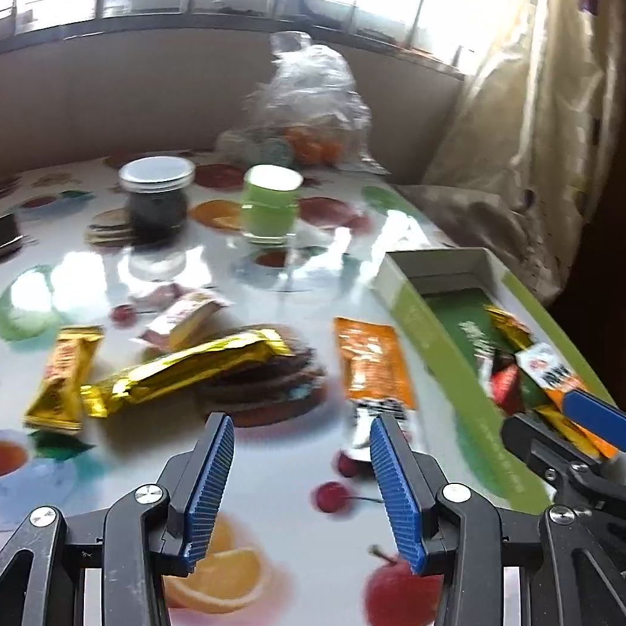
Question: The green jar is fixed in place; which horizontal direction should the green-rimmed box at pixel (432, 291) be shifted to reach it?
Answer: left

Question: Would the green jar turn out narrow enough for fingers spreading to 20 millimeters? True or false?
Answer: False

